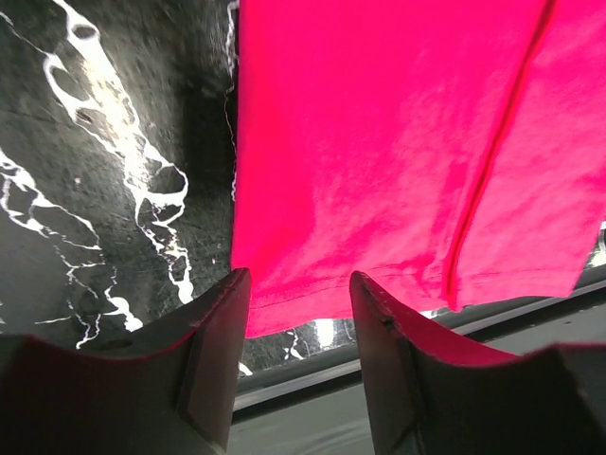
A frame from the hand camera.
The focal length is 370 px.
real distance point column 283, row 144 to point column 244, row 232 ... 4.6 cm
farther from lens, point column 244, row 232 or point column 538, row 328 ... point column 538, row 328
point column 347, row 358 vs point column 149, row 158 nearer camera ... point column 149, row 158
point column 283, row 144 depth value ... 16.1 cm
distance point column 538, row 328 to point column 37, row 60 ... 35.4 cm
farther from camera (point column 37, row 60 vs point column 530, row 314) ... point column 530, row 314
